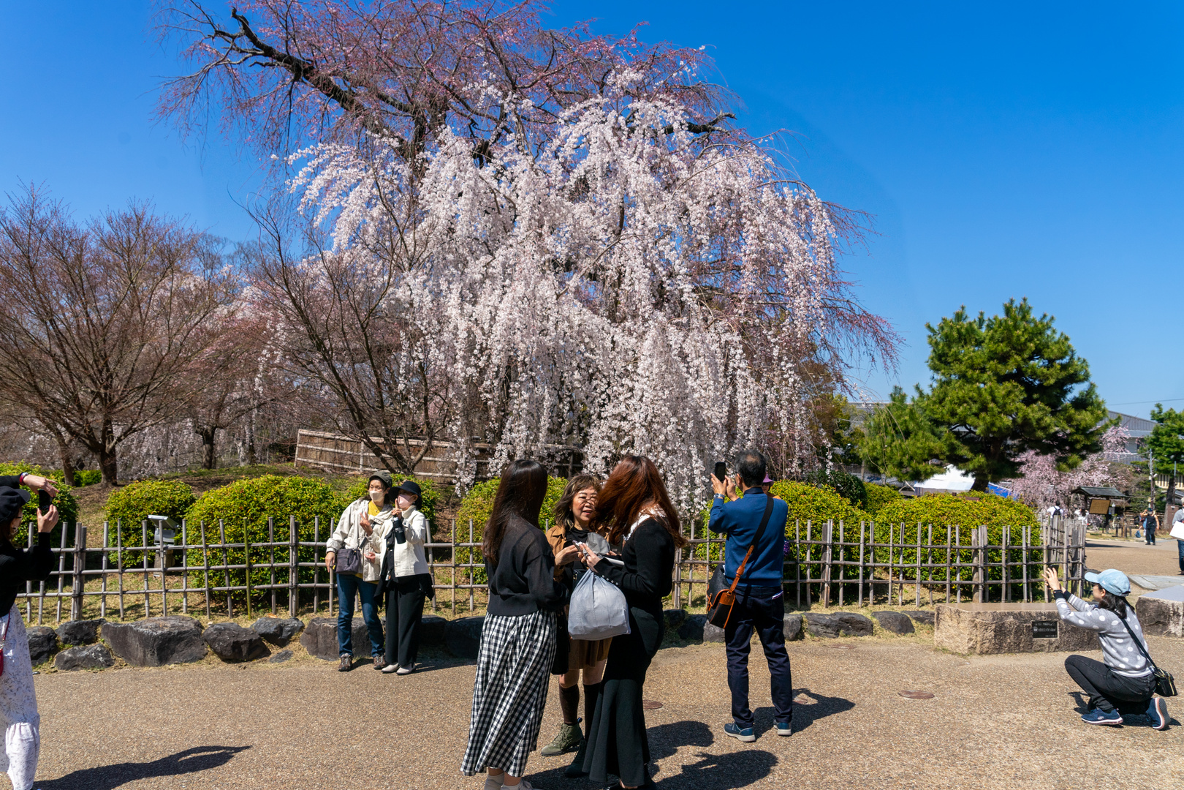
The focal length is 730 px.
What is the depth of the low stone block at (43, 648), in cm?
566.0
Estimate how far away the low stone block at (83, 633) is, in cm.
585.9
